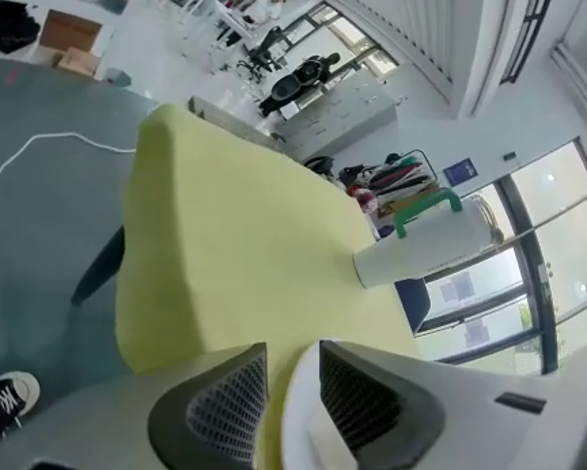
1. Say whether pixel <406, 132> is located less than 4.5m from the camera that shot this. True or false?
true
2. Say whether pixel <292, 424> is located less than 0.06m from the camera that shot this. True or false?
false
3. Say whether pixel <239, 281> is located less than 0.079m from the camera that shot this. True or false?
false
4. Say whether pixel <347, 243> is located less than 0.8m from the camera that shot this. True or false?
true
